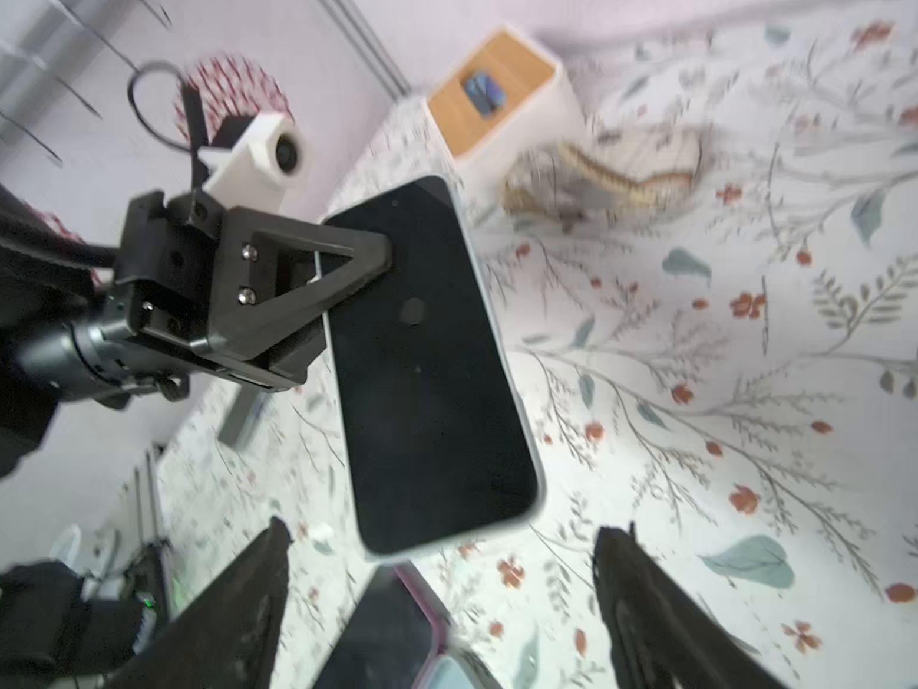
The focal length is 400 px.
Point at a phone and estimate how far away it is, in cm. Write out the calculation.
Position in the image: (422, 361)
Edge pixels: (356, 205), (463, 541)
Span in pixels = √((463 − 356)² + (541 − 205)²) = 353 px
True span ≈ 14.0 cm
Depth = focal length × true span / span in pixels = 400 × 14.0 / 353 = 15.9 cm
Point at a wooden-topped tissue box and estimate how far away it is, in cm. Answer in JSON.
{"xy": [495, 84], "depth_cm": 40.3}
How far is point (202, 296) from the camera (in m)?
0.165
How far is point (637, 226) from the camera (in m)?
0.298
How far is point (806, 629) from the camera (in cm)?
16.4
